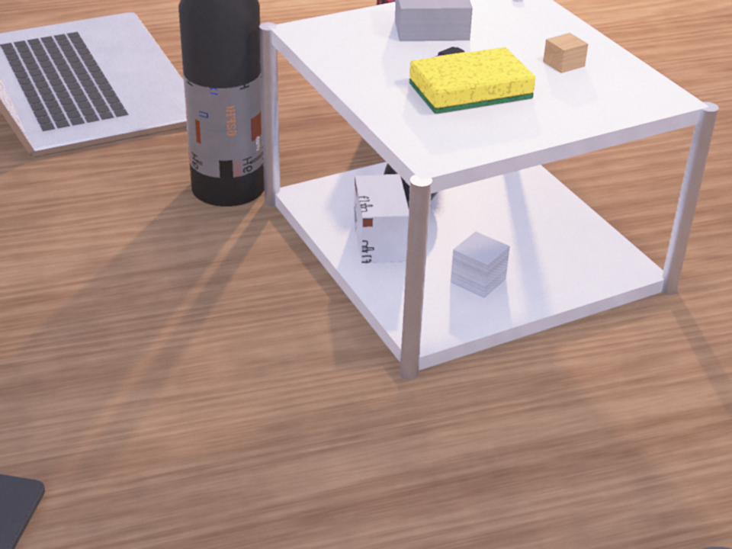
What distance is the laptop at [87, 84] from the camera at?
1. 1.04 m 2. 1.62 m
2
Along the viewing direction, how far away is the block at [433, 20]?
1. 1.25 m 2. 3.31 m 3. 2.04 m
1
Depth estimate for the surface at [543, 211], please.
1. 1.95 m 2. 1.39 m
2
dist the cube at [479, 264] to the laptop at [87, 84]?
1. 1.33 m 2. 0.67 m
2
Give me the range from the camera to the cube at [479, 264].
1. 0.43 m 2. 1.24 m 3. 0.73 m 4. 0.25 m
2
i need the depth for the surface at [694, 449]
1. 1.60 m 2. 1.11 m
2
Need depth of the surface at [661, 90] from the camera.
1. 1.19 m 2. 0.58 m
1
